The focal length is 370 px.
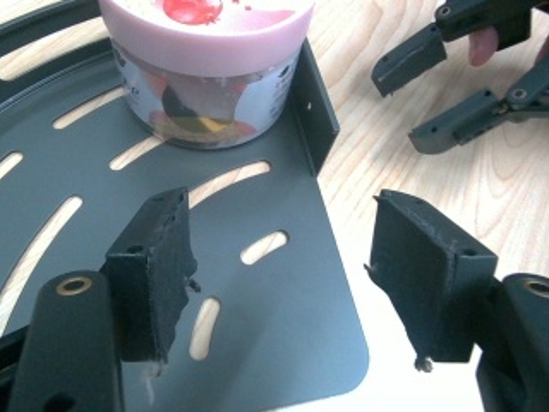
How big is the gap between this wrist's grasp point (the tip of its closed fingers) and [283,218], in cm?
6.9

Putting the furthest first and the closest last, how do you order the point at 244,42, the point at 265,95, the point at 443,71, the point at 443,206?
1. the point at 443,71
2. the point at 443,206
3. the point at 265,95
4. the point at 244,42

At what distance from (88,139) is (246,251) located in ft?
0.328

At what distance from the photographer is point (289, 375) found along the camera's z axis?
15.0 centimetres

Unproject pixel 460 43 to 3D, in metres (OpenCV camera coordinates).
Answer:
(0.136, -0.119, 0.281)

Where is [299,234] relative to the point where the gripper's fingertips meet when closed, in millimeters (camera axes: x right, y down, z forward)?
(10, 6, 66)

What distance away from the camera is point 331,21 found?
269 millimetres

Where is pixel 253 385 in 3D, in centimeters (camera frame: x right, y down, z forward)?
(-0.9, 7.0, 14.5)

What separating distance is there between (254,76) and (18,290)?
0.133 m

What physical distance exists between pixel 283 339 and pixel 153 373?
2.10 inches

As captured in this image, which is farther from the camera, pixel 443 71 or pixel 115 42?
pixel 443 71

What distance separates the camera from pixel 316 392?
0.149 metres

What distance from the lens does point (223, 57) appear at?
0.142 meters

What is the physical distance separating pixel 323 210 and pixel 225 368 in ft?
0.286

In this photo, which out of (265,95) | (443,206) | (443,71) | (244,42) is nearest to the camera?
(244,42)

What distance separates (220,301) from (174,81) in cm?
9.5

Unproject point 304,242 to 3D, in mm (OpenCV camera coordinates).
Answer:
(14, 18, 179)

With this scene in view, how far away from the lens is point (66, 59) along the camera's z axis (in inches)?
7.75

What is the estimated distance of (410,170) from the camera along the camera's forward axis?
0.214m

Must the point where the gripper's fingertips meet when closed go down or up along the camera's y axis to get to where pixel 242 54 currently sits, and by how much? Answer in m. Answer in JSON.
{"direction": "up", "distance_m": 0.067}

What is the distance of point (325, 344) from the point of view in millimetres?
158

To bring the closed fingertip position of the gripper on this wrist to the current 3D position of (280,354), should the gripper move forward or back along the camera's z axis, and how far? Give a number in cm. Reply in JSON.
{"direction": "forward", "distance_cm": 3.9}

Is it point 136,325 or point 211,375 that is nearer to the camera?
point 136,325

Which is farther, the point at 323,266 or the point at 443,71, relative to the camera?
the point at 443,71

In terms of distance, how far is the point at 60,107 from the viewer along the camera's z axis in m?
0.191

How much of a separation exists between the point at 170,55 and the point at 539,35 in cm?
30.3

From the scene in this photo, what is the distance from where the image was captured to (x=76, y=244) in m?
0.159
